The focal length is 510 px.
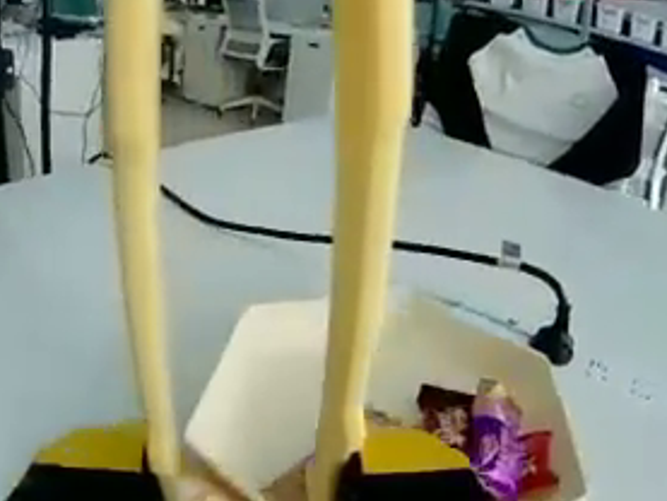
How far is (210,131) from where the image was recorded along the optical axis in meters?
3.436

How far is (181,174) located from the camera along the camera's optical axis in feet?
1.873

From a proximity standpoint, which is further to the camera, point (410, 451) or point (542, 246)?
point (542, 246)

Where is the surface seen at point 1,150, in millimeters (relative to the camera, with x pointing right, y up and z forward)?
(-499, 143, 636)

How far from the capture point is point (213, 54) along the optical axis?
370.4cm

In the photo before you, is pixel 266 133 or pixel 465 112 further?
pixel 465 112

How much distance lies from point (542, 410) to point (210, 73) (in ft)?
13.017

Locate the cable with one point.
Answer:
(451, 256)

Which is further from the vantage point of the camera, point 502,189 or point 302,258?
point 502,189

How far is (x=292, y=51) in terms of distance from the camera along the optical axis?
10.649 feet

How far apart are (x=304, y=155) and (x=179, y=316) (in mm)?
420

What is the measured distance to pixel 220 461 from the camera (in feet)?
0.708

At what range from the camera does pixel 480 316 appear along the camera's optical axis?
1.289 ft

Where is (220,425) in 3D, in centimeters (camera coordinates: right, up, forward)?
(-5.2, -8.6, 23.2)

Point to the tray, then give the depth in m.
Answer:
(302, 386), 0.288 m

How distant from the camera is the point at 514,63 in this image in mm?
942

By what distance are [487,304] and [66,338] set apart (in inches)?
12.69

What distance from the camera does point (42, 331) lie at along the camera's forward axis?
0.945 ft

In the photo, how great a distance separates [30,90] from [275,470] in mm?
1864
